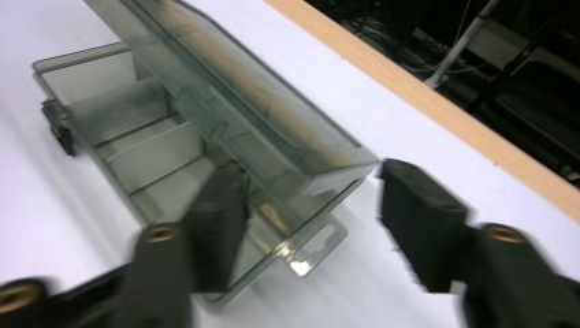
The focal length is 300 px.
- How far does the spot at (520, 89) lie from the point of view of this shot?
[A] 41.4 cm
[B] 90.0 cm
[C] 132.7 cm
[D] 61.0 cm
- [B]
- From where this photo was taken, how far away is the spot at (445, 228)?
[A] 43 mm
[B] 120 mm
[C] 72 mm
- [C]
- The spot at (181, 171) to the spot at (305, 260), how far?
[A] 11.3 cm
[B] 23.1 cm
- [A]
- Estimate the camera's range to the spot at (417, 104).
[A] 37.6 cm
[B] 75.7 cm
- [A]
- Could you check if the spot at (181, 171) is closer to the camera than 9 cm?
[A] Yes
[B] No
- [B]
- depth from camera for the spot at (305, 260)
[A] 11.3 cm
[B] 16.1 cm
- [B]
